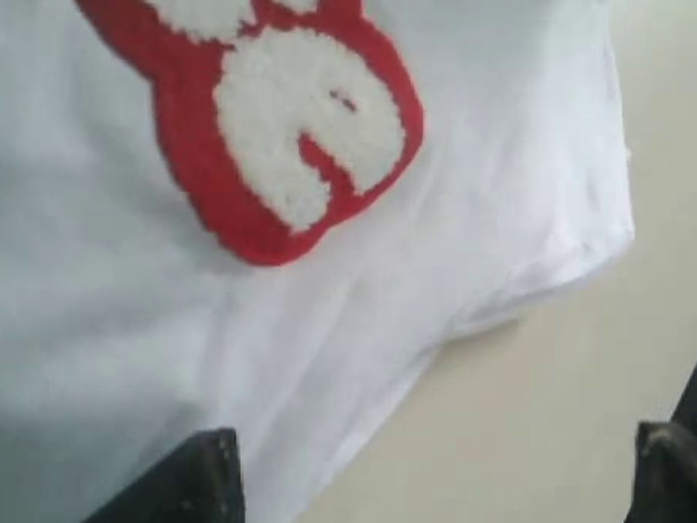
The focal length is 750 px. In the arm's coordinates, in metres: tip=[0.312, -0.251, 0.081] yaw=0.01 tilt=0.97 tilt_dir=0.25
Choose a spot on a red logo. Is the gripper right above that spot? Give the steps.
Red logo: pixel (287, 106)
Going straight down, the gripper lands at: (114, 385)
Gap right in the picture: about 0.043 m
Gap up in the picture: about 0.063 m
Picture right, in the arm's axes = (cos(yaw), sin(yaw)) = (cos(0.01), sin(0.01)) = (1.000, 0.010)
Picture up, in the arm's axes = (-sin(yaw), cos(yaw)) = (-0.010, 1.000)
Move = gap right * picture right + gap up * picture up = 0.043 * (1.000, 0.010) + 0.063 * (-0.010, 1.000) = (0.042, 0.063) m
New position = tip + move = (0.312, -0.251) + (0.042, 0.063) = (0.354, -0.188) m
Distance to move = sqrt(0.042^2 + 0.063^2) = 0.076 m
Lined up (within 0.02 m)? 0.076 >= 0.02, so no
